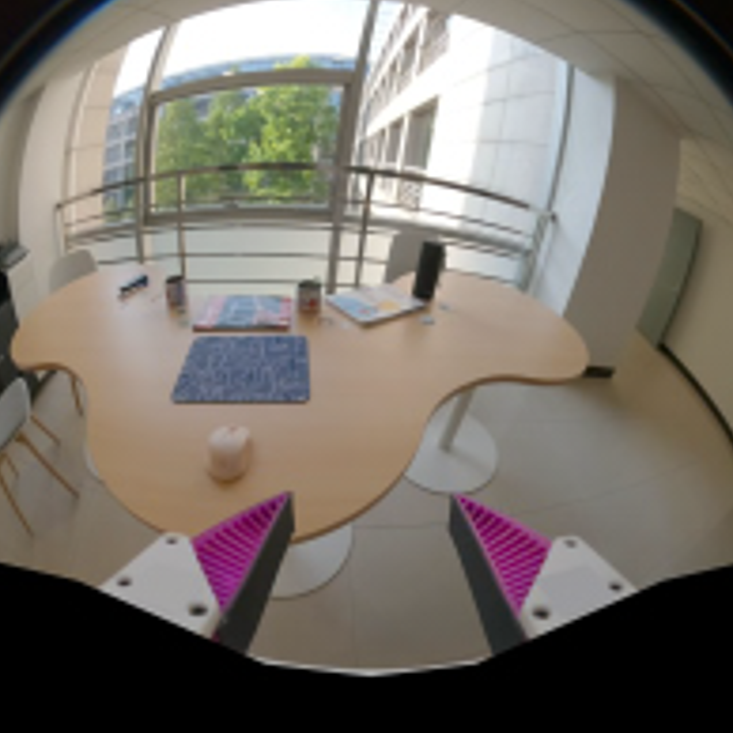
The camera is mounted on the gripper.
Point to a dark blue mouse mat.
<243, 368>
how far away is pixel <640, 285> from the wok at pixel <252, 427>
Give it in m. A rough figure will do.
Wok not found
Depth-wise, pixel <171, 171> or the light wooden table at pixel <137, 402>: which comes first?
The light wooden table at pixel <137, 402>
